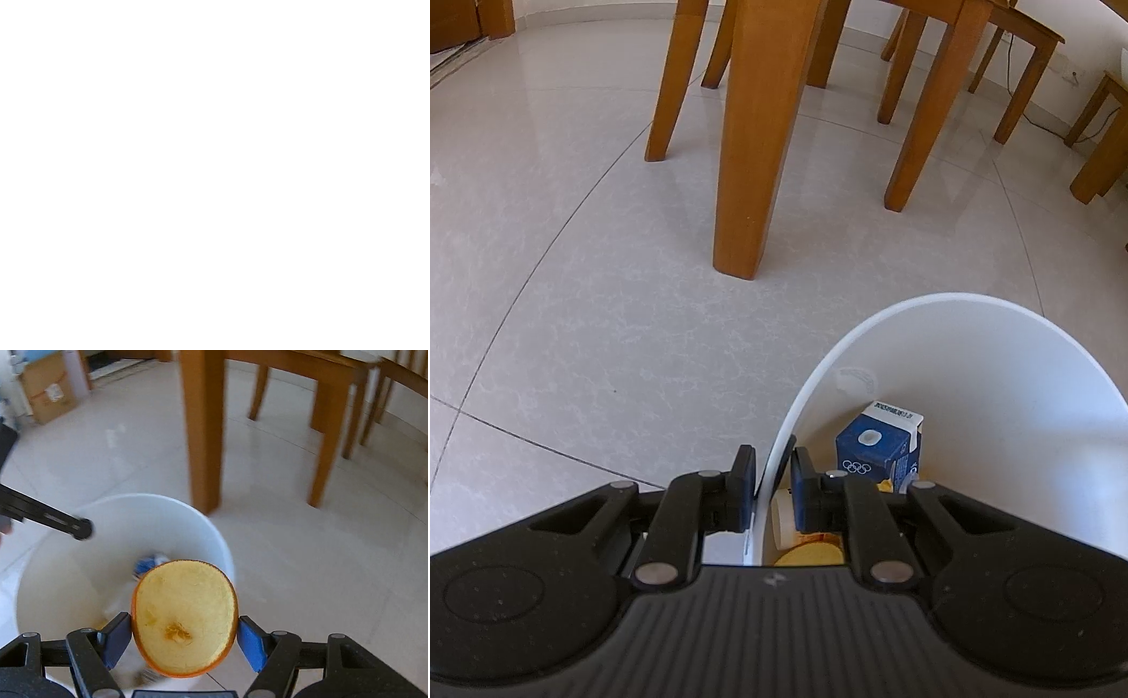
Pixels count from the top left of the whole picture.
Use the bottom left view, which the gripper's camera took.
Q: What's the distance from my viewpoint to the surface at (x=165, y=616)? Roughly is fine. Tell me briefly.
A: The depth is 0.11 meters.
Q: Camera-to-surface at (x=158, y=696) range? Roughly is fine. Tell me briefly.
A: The camera is 0.05 meters from the surface at (x=158, y=696).
Q: Give me the range from the camera to the surface at (x=186, y=639). Roughly is fine. Tell me briefly.
A: Approximately 0.10 meters.
Q: Judging by depth only, is the surface at (x=191, y=640) nearer to the viewer than the surface at (x=318, y=651)? (yes/no)
A: No.
Q: What's the distance from my viewpoint to the surface at (x=167, y=635)? Roughly is fine. Tell me briefly.
A: About 0.10 meters from the camera.
Q: Find the depth of the surface at (x=221, y=580). Roughly is fine. Tell me briefly.
A: 0.12 meters, roughly.
Q: Estimate the distance that separates the surface at (x=165, y=616) and the surface at (x=158, y=696). Roughly is fine. Tell me briefly.
A: approx 0.06 meters
